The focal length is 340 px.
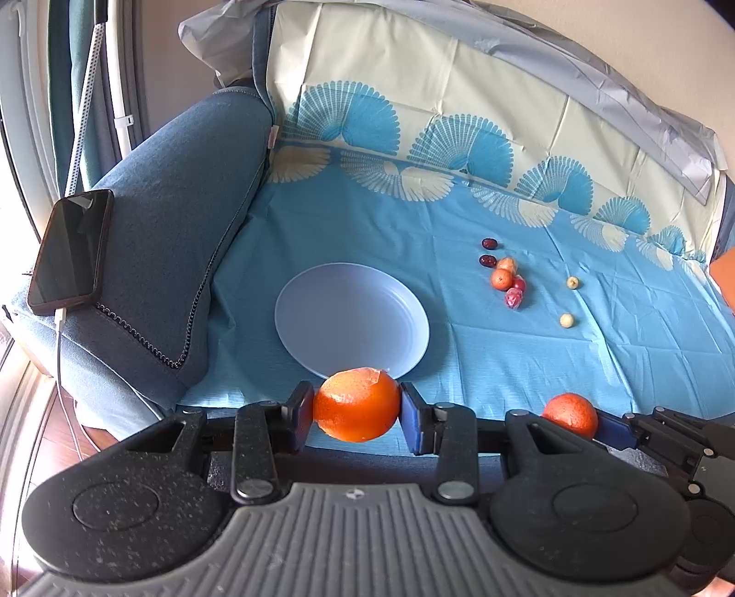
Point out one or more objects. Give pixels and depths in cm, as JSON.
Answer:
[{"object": "blue cloth", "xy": [505, 358], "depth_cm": 45.3}, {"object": "pale blue plate", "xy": [351, 312], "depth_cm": 45.4}, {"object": "phone", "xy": [71, 250], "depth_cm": 23.0}]

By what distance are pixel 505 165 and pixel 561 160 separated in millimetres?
169

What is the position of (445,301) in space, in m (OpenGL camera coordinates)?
(0.135, 0.008, -0.512)

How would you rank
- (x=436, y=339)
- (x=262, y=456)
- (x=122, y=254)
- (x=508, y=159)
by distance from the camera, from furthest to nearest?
(x=508, y=159), (x=436, y=339), (x=122, y=254), (x=262, y=456)

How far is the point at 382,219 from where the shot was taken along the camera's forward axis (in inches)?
24.62

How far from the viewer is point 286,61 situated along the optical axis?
0.59m

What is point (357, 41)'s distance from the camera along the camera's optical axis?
0.57 meters

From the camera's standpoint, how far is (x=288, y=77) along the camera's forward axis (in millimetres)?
612

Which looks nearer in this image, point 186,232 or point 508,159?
point 186,232

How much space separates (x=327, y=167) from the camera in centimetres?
72.5

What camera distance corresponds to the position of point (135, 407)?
287 mm

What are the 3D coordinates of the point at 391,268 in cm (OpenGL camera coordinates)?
(5.3, 6.1, -54.3)

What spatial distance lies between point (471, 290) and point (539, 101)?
542 millimetres

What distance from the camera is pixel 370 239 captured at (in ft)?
1.91

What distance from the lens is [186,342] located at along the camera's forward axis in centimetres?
32.3

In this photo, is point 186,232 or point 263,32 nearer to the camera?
point 186,232

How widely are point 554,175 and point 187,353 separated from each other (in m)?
0.90

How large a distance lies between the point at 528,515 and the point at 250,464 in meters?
0.06
